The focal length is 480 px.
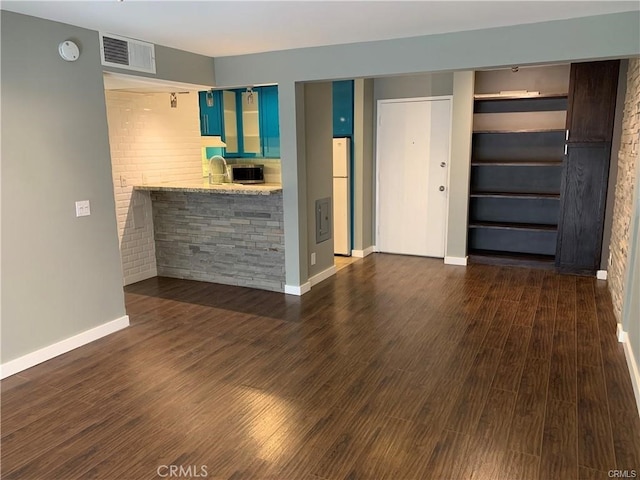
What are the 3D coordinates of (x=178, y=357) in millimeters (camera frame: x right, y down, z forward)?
(-1035, 860, 3492)

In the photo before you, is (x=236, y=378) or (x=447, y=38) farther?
(x=447, y=38)

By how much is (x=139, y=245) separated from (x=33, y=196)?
2257 mm

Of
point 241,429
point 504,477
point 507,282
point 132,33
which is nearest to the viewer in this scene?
point 504,477

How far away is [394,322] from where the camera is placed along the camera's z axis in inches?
163

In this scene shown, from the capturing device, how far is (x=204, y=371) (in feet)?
10.7

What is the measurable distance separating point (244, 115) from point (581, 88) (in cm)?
376

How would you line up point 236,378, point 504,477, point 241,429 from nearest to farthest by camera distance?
point 504,477
point 241,429
point 236,378

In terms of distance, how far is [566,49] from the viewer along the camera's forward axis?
3428 mm

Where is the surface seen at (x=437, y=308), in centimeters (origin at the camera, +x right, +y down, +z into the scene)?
(110, 64, 448)

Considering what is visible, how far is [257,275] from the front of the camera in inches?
203

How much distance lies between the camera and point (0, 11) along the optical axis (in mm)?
3002

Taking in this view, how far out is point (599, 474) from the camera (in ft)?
7.26

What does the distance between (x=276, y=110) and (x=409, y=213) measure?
232cm

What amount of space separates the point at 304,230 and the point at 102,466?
302 cm

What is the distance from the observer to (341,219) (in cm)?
648

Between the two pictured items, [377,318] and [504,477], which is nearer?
[504,477]

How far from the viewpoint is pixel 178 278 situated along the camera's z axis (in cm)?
561

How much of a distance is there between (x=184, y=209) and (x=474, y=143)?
3.72m

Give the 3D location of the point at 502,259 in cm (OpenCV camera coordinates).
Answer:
(226, 24, 592)

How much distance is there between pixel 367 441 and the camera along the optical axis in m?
2.48

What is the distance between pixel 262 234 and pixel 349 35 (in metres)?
2.15

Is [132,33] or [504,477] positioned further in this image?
[132,33]
